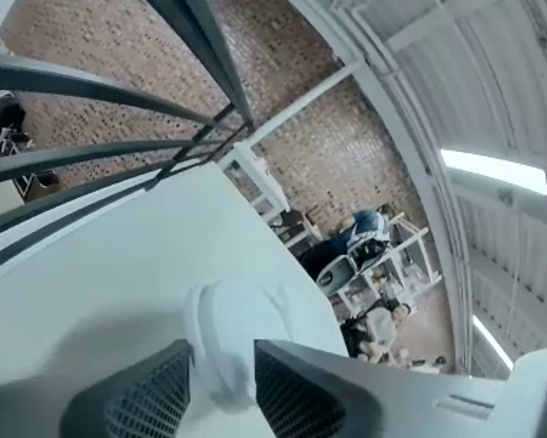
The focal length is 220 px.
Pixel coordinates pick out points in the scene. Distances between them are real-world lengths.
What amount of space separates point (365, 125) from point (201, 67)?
2.12m

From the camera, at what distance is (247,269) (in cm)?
32.7

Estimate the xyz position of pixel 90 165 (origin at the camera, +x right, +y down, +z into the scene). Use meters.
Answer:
(-2.421, -0.801, 2.253)

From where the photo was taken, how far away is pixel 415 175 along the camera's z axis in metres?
2.78

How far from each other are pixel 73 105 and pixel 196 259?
366.4cm

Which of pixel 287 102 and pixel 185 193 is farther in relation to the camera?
pixel 287 102

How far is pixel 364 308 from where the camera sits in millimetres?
3177

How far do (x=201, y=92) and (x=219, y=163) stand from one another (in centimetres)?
164.1

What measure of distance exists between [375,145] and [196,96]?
2.31m

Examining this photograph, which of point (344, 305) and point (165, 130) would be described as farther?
point (344, 305)

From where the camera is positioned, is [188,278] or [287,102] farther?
[287,102]

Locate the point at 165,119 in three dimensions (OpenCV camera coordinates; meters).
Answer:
(-1.325, -1.315, 2.423)

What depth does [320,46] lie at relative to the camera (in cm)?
230.7

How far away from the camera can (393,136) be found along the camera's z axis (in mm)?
2624

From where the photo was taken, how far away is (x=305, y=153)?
2.72 metres

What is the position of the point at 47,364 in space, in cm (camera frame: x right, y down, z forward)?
(-10.3, 6.9, 5.3)

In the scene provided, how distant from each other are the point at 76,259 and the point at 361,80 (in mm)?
3103

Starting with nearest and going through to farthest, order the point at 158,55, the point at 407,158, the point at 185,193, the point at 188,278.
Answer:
the point at 188,278 < the point at 185,193 < the point at 158,55 < the point at 407,158

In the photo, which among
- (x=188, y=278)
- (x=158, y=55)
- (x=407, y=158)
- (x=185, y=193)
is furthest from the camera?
(x=407, y=158)

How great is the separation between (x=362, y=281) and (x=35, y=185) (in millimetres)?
4881

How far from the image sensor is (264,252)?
0.44 meters

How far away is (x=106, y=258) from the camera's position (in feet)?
0.40

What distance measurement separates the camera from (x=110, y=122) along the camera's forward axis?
7.537 feet
